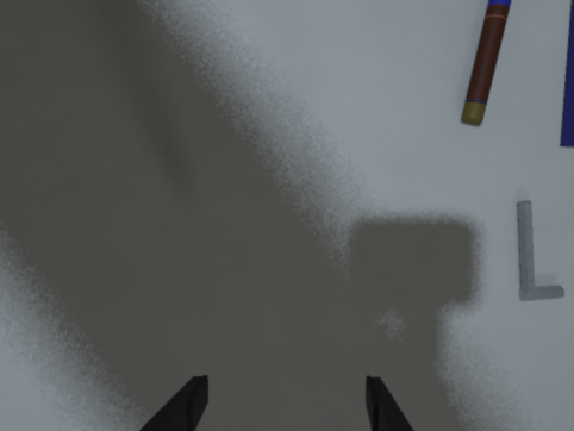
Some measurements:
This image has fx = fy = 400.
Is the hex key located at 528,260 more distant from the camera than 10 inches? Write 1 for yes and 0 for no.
0
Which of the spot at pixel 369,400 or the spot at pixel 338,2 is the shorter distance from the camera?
The spot at pixel 369,400.
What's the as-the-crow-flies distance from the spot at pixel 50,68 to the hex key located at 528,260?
Around 9.8 inches.
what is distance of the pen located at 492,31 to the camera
Around 7.0 inches.
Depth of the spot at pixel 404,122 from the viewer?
Around 7.6 inches.
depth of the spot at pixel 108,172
Around 8.0 inches.
